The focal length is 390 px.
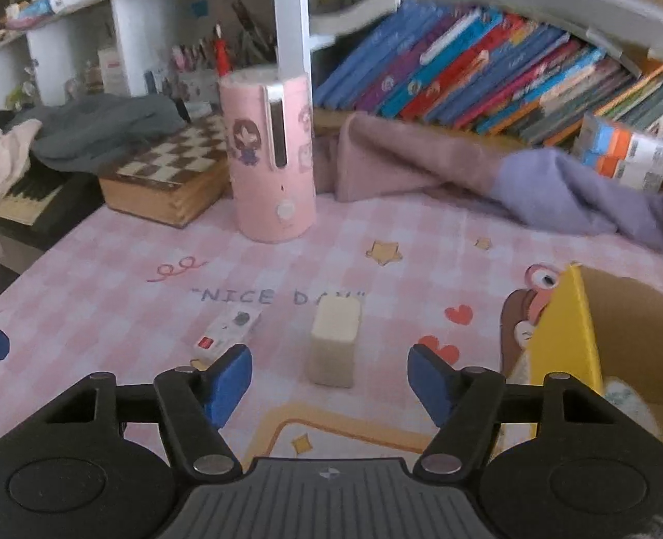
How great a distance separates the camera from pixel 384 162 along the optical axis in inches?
18.01

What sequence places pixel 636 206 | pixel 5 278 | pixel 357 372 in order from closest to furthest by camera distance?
pixel 357 372, pixel 636 206, pixel 5 278

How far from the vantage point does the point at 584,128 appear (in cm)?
42.8

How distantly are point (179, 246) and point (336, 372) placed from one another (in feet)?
0.783

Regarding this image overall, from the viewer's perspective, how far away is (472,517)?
43 millimetres

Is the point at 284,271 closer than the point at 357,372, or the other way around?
the point at 357,372

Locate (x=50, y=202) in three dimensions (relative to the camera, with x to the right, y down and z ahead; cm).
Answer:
(-41.6, -9.6, 45.8)

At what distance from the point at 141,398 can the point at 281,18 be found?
51.0 centimetres

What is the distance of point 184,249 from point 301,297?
5.81 inches

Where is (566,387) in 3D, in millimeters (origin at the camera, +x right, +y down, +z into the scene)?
(57, 29, 79)

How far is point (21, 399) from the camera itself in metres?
0.243

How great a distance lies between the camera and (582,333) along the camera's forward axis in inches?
6.07

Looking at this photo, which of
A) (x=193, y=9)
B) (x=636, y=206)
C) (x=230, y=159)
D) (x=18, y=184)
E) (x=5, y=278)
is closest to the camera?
(x=230, y=159)

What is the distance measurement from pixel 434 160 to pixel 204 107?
487mm

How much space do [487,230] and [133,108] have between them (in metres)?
0.561

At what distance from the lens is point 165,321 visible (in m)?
0.319

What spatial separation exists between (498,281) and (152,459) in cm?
35.6

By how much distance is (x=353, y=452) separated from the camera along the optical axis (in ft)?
0.767

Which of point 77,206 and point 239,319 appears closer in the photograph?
point 239,319

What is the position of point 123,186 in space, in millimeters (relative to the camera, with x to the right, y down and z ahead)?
(-257, -101, 423)

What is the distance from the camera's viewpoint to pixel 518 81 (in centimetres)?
45.9

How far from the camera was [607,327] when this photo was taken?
201mm
